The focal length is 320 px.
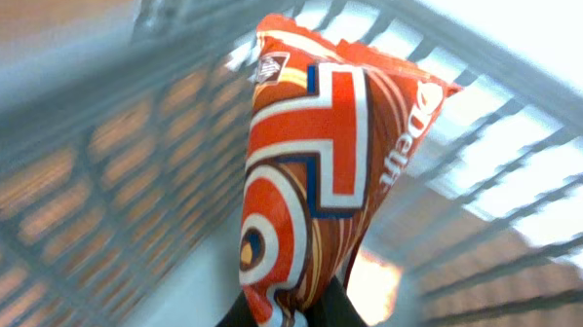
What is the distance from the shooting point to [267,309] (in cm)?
6.4

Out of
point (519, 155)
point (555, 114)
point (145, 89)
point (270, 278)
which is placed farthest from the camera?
point (519, 155)

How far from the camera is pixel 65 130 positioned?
111mm

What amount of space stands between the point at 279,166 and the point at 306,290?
2.6 centimetres

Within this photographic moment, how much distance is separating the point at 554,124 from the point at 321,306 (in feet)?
0.725

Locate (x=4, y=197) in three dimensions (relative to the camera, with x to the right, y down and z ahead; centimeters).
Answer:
(-9.6, 1.1, 10.5)

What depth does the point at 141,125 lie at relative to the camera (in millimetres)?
143

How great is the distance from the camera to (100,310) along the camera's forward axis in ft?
0.691

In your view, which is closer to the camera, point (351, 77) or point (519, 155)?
point (351, 77)

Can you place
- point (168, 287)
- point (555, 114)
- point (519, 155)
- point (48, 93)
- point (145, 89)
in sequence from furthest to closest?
1. point (168, 287)
2. point (519, 155)
3. point (555, 114)
4. point (145, 89)
5. point (48, 93)

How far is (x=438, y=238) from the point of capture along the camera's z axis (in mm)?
306

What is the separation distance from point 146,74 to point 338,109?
95mm

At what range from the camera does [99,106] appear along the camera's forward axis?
117 mm

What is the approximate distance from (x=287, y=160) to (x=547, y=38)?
39.7 cm

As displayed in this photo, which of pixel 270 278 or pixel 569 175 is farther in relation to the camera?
pixel 569 175

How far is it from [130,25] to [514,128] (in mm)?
238

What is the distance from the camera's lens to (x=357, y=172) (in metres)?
0.067

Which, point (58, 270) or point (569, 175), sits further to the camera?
point (569, 175)

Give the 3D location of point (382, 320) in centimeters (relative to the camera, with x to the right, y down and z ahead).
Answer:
(8.9, 15.3, 30.7)

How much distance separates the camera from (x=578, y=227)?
0.729ft

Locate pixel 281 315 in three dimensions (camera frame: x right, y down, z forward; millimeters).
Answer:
(-2, 31, 64)

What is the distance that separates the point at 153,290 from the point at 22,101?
224mm

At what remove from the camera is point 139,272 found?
229mm
